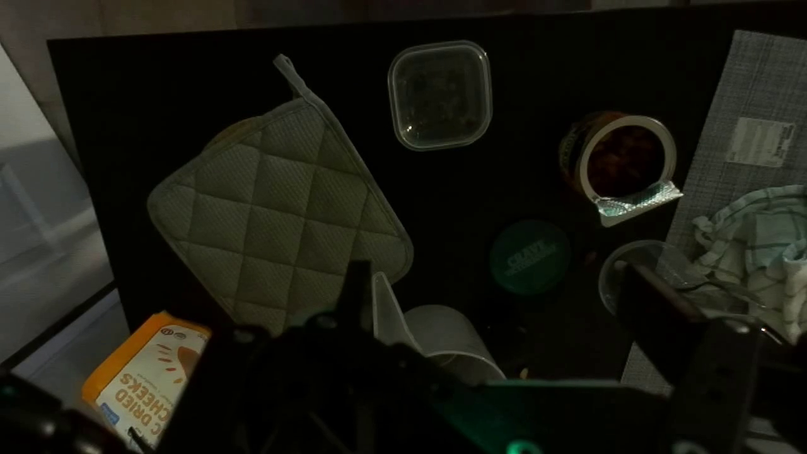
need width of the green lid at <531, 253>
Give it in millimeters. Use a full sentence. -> Side to side, the width of the green lid at <531, 253> is about 86 mm.
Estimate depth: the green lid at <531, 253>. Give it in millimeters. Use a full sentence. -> The depth of the green lid at <531, 253> is 494 mm.
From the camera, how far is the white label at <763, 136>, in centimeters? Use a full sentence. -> Along the camera's viewing axis, the white label at <763, 136> is 46 cm out.
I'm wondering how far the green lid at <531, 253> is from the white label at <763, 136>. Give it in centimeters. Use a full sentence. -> The direct distance between the white label at <763, 136> and the green lid at <531, 253> works out to 26 cm.
